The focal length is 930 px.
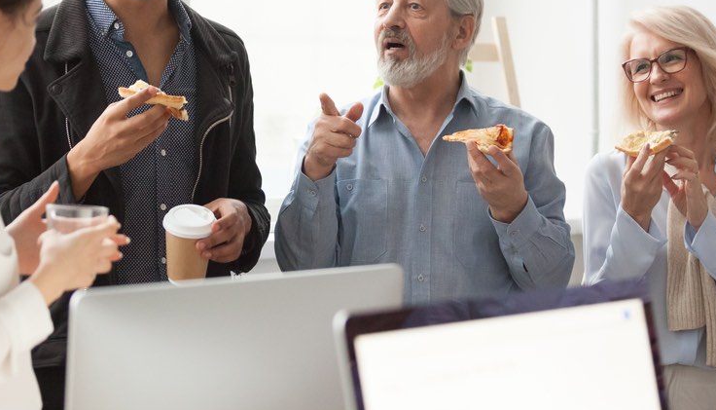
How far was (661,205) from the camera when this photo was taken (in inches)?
82.4

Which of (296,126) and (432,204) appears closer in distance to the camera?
(432,204)

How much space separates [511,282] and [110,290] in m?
1.38

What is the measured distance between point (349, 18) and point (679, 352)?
2097 mm

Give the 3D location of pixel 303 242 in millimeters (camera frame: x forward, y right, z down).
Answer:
(2026, -120, 83)

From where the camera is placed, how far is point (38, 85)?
1879 mm

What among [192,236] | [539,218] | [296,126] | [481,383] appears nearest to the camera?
[481,383]

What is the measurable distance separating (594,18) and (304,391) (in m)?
2.91

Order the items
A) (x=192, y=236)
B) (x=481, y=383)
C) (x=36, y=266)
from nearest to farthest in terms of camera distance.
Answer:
(x=481, y=383), (x=36, y=266), (x=192, y=236)

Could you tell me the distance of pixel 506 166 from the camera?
1918mm

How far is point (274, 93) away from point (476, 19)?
1.34 m

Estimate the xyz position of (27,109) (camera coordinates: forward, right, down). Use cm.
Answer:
(188, -68, -20)

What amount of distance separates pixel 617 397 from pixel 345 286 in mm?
309

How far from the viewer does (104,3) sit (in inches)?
78.7

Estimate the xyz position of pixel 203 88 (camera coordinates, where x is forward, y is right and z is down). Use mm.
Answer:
(2024, -339, -257)

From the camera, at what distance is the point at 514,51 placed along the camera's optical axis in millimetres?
3982

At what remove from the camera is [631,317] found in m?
1.02

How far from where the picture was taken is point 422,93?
7.25 ft

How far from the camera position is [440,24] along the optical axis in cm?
215

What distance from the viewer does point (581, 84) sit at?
3.68 meters

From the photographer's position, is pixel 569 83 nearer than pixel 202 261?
No

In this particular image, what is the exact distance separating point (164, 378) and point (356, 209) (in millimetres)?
1241
